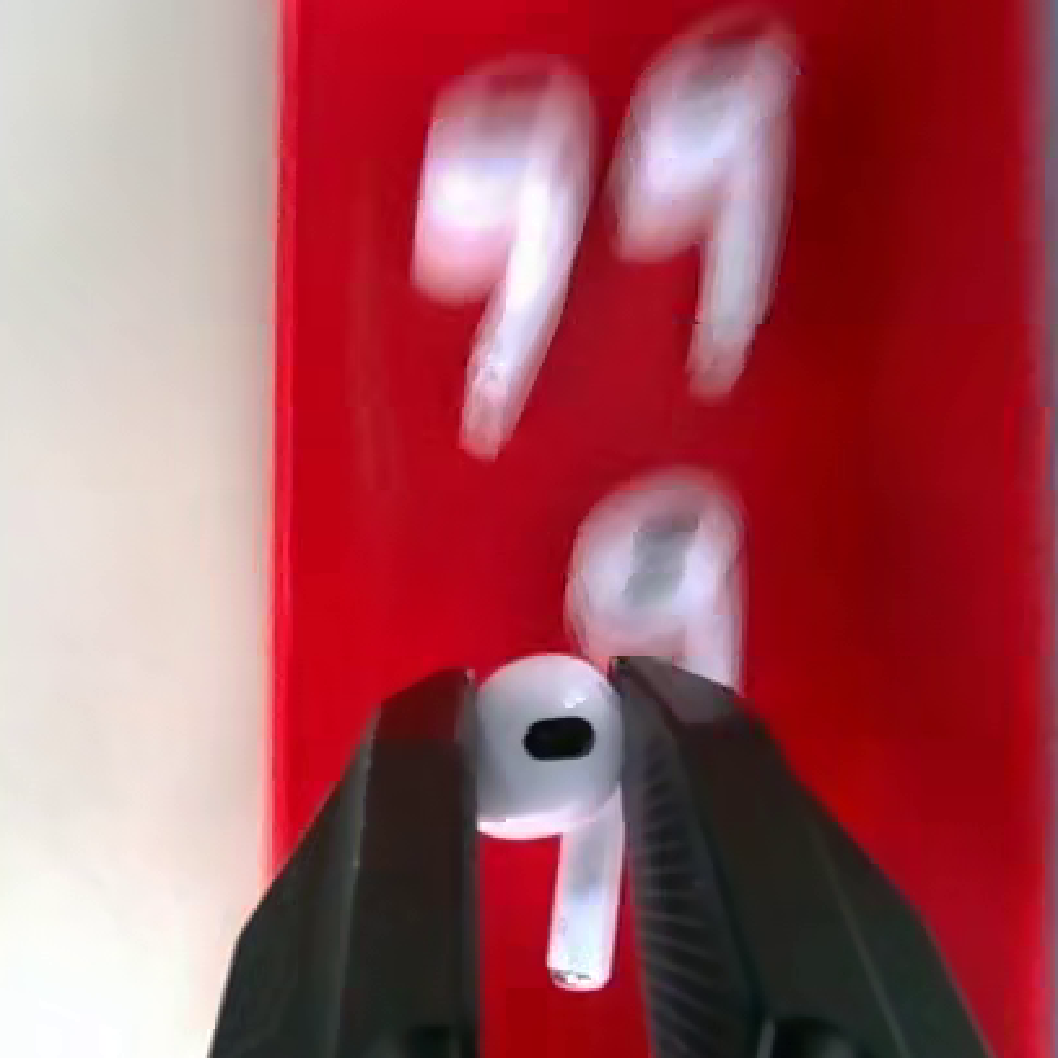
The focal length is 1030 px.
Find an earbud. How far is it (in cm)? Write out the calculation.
Location: (509, 149)
Edges: (467, 449), (523, 57)
Size in pixels = √((523 − 467)² + (449 − 57)²) = 396 px
True size ≈ 5.1 cm
Distance from the camera = focal length × true size ÷ size in pixels = 1030 × 5.1 ÷ 396 = 13.3 cm
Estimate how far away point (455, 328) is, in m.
0.13
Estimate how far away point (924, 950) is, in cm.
6.5
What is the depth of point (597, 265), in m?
0.13
